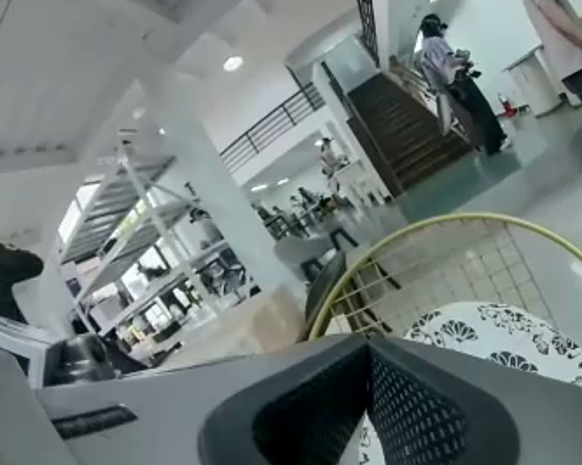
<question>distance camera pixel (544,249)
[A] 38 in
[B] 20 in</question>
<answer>A</answer>
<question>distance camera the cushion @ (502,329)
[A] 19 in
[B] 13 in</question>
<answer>B</answer>
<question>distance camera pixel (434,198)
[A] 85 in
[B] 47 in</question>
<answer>A</answer>
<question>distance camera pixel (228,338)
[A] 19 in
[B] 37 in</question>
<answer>B</answer>
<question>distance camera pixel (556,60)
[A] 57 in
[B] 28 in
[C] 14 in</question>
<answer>B</answer>
